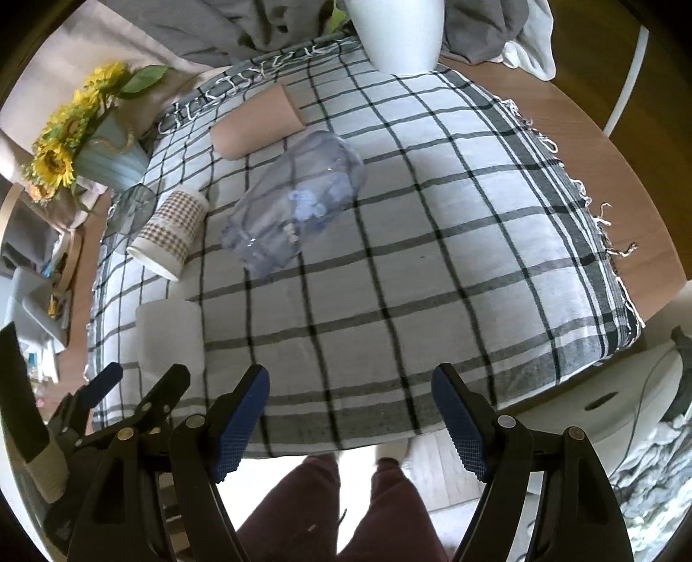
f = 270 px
Looking through the camera, the spot at 370,315 is about twenty centimetres away.
Relative to the camera, the spot at 319,78 sits at a depth of thirty-three centimetres.
For the spot at 313,298 versus the spot at 256,198, closer to the camera is the spot at 256,198.
The depth of the spot at 451,299 is nineteen centimetres.
From the viewpoint of this photo, the spot at 426,409 is seventeen centimetres away.
